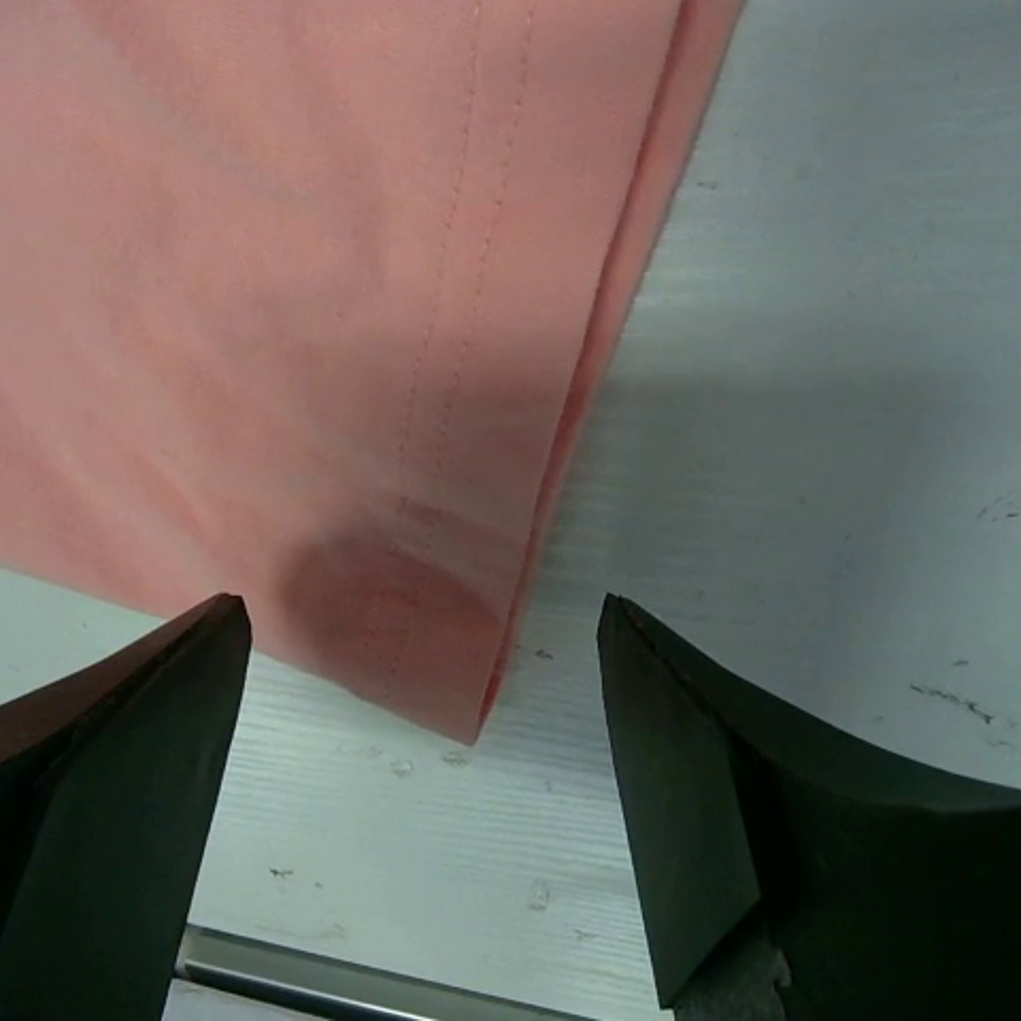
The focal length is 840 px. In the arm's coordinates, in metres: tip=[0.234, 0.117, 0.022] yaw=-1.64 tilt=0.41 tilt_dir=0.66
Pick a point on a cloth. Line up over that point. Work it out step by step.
Cloth: pixel (181, 298)
Spot straight below the gripper: (442, 577)
Gap right in the image ~ -0.044 m
Gap up in the image ~ 0.051 m
Image right, in the arm's axes = (cos(yaw), sin(yaw)) = (cos(-1.64), sin(-1.64)) = (-0.069, -0.998)
Image up, in the arm's axes = (-sin(yaw), cos(yaw)) = (0.998, -0.069)
Move = gap right * image right + gap up * image up = -0.044 * (-0.069, -0.998) + 0.051 * (0.998, -0.069) = (0.054, 0.040) m
Goal = tip + move = (0.234, 0.117) + (0.054, 0.040) = (0.288, 0.157) m
Distance to move = sqrt(0.054**2 + 0.040**2) = 0.067 m
Lined up before moving (within 0.02 m)? 0.067 >= 0.02, so no
